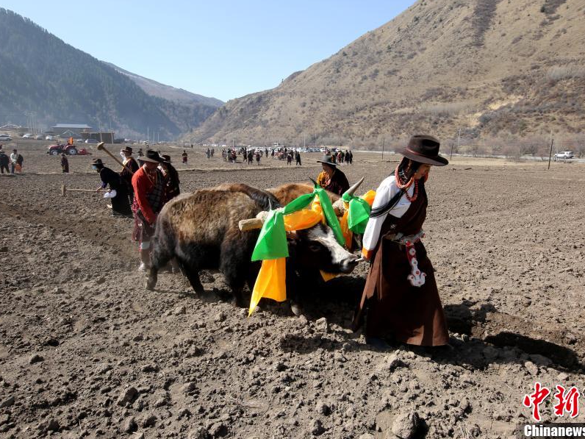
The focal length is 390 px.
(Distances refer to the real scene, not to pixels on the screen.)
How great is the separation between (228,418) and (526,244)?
6.91 metres

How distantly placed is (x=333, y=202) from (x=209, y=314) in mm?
2267

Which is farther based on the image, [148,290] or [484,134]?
[484,134]

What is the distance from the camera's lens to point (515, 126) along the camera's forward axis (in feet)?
161

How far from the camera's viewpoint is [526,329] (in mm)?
4168

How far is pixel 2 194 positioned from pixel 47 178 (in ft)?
22.2

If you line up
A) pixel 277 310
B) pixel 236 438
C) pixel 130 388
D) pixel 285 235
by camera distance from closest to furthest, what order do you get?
pixel 236 438
pixel 130 388
pixel 285 235
pixel 277 310

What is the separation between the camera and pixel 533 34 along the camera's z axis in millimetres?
75085

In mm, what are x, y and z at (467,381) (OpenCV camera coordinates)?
(1436, 1324, 3170)

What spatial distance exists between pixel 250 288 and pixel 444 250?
4.09m

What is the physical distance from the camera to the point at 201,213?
508 centimetres

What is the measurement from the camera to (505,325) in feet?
14.0

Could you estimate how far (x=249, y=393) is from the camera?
3.19 meters

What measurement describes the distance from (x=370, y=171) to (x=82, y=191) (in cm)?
1750

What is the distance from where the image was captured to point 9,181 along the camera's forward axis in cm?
1769

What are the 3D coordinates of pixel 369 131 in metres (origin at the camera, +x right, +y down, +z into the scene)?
(14.33, -16.26, 72.89)

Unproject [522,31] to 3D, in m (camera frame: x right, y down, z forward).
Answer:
(46.49, -38.06, 78.05)

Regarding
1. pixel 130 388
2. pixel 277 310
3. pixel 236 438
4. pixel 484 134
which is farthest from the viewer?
pixel 484 134

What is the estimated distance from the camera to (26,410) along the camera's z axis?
3.07 m

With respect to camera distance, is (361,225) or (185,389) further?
(361,225)

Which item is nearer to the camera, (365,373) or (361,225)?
(365,373)

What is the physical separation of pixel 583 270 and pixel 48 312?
7.48 meters

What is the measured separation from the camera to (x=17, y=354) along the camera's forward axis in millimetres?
3929
